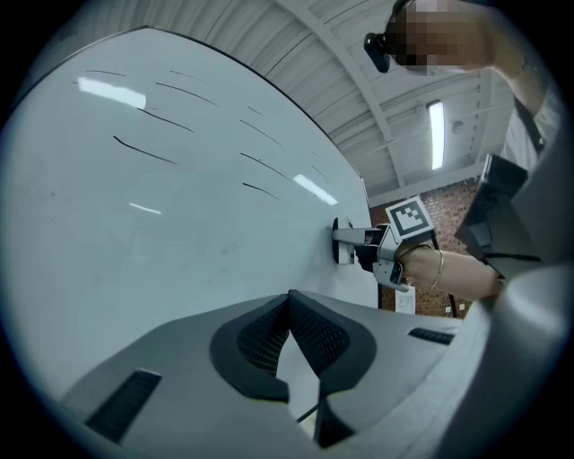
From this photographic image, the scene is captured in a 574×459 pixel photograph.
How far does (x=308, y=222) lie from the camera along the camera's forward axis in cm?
26.0

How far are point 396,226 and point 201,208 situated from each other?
280mm

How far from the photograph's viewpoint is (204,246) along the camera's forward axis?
0.128 metres

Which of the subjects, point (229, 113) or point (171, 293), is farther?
point (229, 113)

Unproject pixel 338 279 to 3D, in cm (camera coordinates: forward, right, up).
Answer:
(29.6, 12.0, -11.9)

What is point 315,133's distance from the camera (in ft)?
1.401

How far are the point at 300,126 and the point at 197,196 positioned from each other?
381 millimetres

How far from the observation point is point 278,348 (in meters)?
0.084

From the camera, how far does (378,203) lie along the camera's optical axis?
2.425m

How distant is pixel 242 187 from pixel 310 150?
0.280 metres

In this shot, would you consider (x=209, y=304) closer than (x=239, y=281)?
Yes

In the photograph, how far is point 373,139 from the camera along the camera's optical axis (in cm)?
144.3

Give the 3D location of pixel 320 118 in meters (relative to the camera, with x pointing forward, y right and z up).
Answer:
(1.291, 0.384, 1.281)

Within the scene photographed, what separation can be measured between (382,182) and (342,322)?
9.579 ft

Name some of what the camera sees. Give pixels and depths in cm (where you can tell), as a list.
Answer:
- board [134,234]
- eraser [343,255]: 28.0 cm

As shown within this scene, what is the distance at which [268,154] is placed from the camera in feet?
0.744

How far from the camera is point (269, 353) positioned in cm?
7.4

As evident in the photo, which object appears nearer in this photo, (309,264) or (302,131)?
(309,264)
